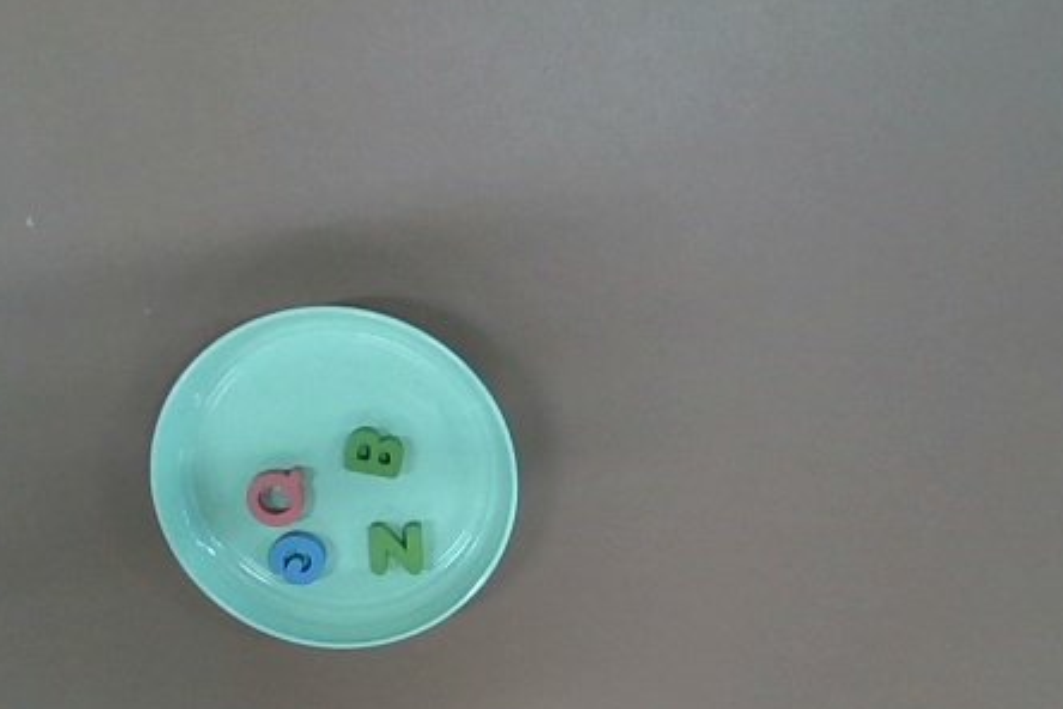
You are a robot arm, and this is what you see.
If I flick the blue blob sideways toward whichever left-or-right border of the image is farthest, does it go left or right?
right

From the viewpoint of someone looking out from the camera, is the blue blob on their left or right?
left

